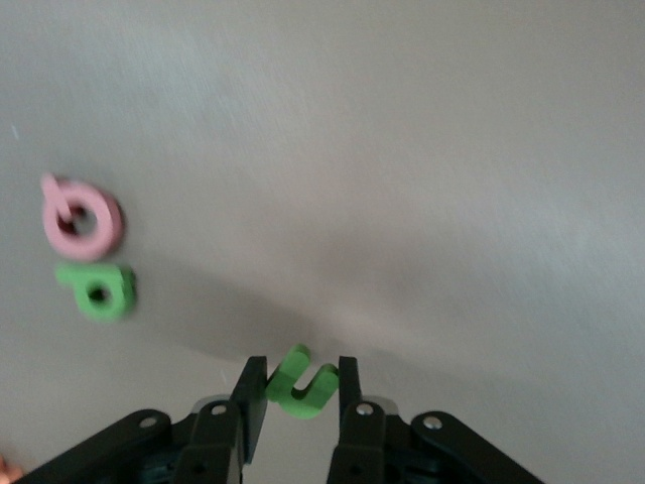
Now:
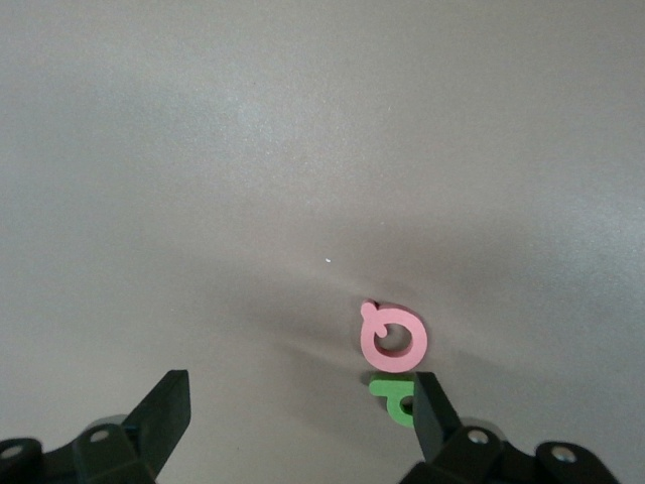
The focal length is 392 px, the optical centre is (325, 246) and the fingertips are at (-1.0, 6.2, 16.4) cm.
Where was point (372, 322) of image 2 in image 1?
[53, 199]
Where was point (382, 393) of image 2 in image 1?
[69, 281]
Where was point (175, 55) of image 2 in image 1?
out of view
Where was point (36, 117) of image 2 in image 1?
out of view
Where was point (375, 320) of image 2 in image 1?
[57, 197]
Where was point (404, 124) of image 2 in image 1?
out of view
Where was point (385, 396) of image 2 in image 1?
[72, 284]
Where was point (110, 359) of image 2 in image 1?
out of view
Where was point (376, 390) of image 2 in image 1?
[63, 278]
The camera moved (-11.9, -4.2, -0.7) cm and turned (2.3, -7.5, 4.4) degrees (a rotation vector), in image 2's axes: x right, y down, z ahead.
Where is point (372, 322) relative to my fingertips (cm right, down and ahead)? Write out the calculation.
Same point in image 1: (53, 199)
Lens distortion: small
Corrected for the turn = (53, 199) rotated by (-2.3, 7.5, -4.4) degrees = (122, 235)
Shift in x = 122 − 372 = -250 px
Pixels from centre = 122 − 325 = -203 px
Depth = (focal length × move right − pixels from centre × move ahead) ÷ shift = (392 × (-11.9) − (-203) × (-0.7)) ÷ (-250) = (-4664.8 − 142.1) ÷ (-250) = -4806.9 ÷ (-250) = 19.2 cm
Right of the camera = (x − centre x) × depth ÷ focal length = (372 − 325) × 19.2 ÷ 392 = 2.3 cm
Down from the camera = (y − centre y) × depth ÷ focal length = (322 − 246) × 19.2 ÷ 392 = 3.7 cm
From the fingertips = (right, down, depth) − fingertips = (2.3, 3.7, 19.2) − (-1.0, 6.2, 16.4) = (3.3, -2.5, 2.8) cm
Between the fingers? no
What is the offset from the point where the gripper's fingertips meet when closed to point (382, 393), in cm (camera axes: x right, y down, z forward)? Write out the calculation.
Same point in image 1: (69, 281)
Lens distortion: small
Corrected for the turn = (69, 281) rotated by (-2.3, 7.5, -4.4) degrees = (139, 310)
Shift in x = 139 − 382 = -243 px
Pixels from centre = 139 − 325 = -186 px
Depth = (focal length × move right − pixels from centre × move ahead) ÷ shift = (392 × (-11.9) − (-186) × (-0.7)) ÷ (-243) = (-4664.8 − 130.2) ÷ (-243) = -4795 ÷ (-243) = 19.7 cm
Right of the camera = (x − centre x) × depth ÷ focal length = (382 − 325) × 19.7 ÷ 392 = 2.9 cm
Down from the camera = (y − centre y) × depth ÷ focal length = (393 − 246) × 19.7 ÷ 392 = 7.4 cm
From the fingertips = (right, down, depth) − fingertips = (2.9, 7.4, 19.7) − (-1.0, 6.2, 16.4) = (3.9, 1.2, 3.3) cm
Between the fingers? no
